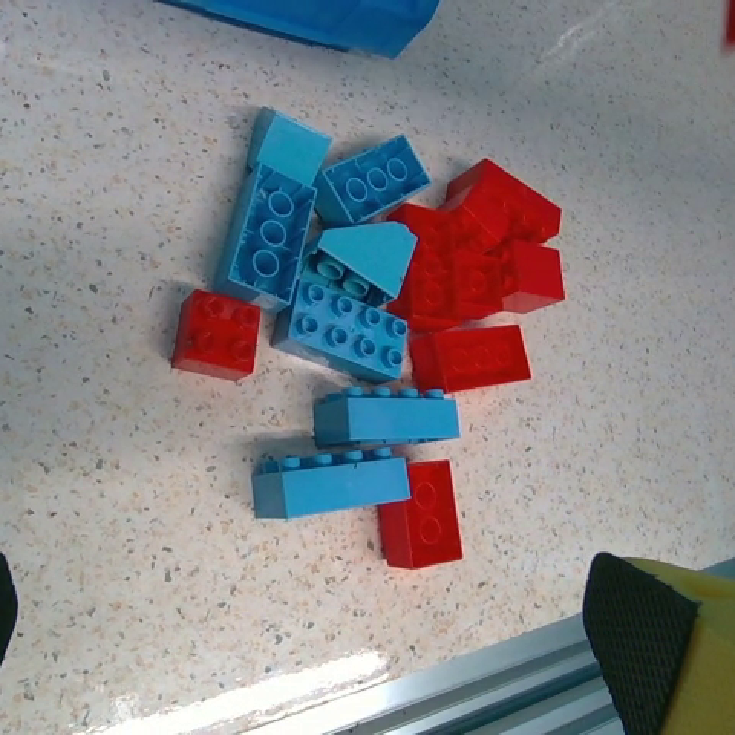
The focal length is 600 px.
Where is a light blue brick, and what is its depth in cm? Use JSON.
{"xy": [349, 417], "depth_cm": 26.3}
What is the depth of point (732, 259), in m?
0.505
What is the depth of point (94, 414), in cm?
24.5
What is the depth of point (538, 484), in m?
0.349
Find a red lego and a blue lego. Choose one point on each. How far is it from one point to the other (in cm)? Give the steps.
Red lego: at (218, 325), depth ≈ 25.7 cm
Blue lego: at (323, 483), depth ≈ 25.1 cm
Difference in the image plane ≈ 8.0 cm
Depth difference = 25.7 − 25.1 = 0.6 cm
Total distance = √(difference in the image plane² + depth difference²) = √(8.0² + 0.6²) = 8.0 cm
